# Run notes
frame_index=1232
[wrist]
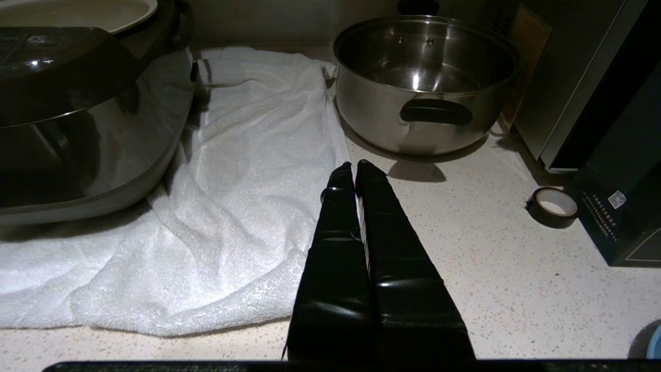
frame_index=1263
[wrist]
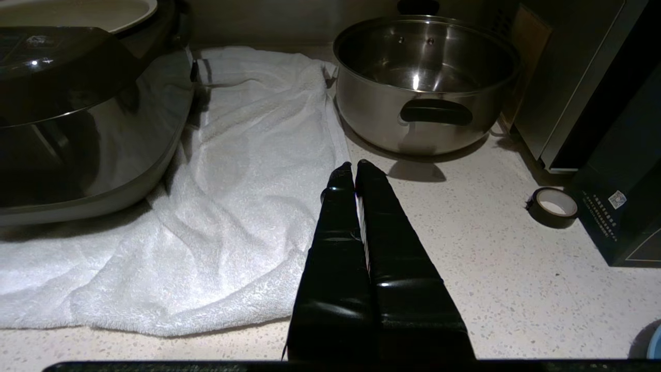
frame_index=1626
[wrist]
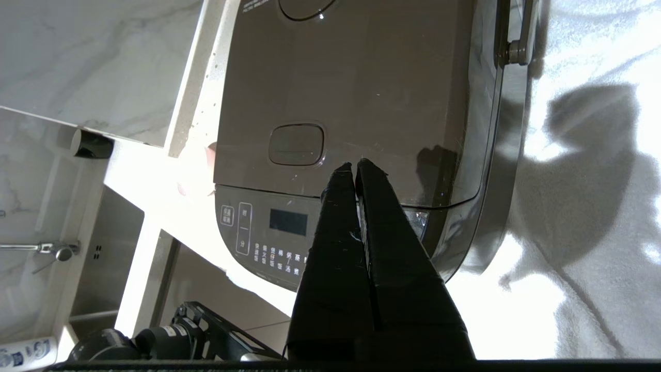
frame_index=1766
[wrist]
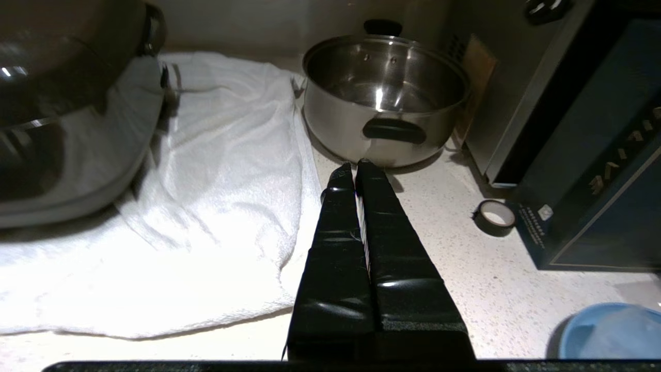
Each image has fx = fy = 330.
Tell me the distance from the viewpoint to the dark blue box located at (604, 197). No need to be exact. 32cm
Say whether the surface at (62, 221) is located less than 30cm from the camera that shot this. no
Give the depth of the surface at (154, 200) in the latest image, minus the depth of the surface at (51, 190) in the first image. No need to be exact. 11cm
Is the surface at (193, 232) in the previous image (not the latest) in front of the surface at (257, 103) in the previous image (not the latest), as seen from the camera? no
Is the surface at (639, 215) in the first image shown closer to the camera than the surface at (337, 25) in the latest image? yes
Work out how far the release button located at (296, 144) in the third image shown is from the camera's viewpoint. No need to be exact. 26cm
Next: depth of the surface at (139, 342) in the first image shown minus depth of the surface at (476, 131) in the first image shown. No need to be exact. -12cm
